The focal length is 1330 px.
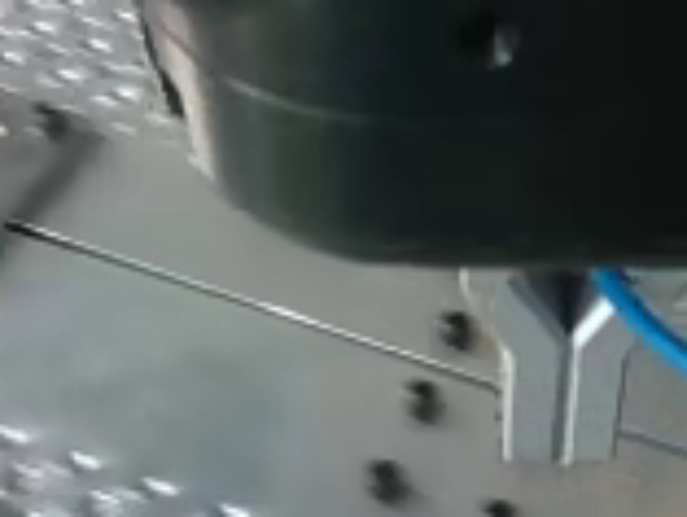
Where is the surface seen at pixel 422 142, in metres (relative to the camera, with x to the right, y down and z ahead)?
(0.005, -0.007, 0.084)

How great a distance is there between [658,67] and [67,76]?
0.390 metres

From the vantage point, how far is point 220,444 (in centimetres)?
34.0

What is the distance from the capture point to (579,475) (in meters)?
0.341

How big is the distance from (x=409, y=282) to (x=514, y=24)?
1.029 feet

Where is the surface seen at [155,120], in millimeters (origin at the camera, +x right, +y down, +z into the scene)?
(-60, -44, 438)

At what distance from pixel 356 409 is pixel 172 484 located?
53 millimetres

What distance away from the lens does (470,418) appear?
35.2cm

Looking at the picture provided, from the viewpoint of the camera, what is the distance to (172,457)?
0.336 metres

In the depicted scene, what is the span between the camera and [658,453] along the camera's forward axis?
349 mm

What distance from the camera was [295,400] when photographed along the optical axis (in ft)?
1.158

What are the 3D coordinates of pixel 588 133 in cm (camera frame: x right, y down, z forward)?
(1.5, -0.8, 8.3)

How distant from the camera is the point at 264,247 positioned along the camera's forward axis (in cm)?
39.7

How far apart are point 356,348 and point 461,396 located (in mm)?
33

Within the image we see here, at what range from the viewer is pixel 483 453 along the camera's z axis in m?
0.344

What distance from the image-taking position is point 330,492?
1.087 ft
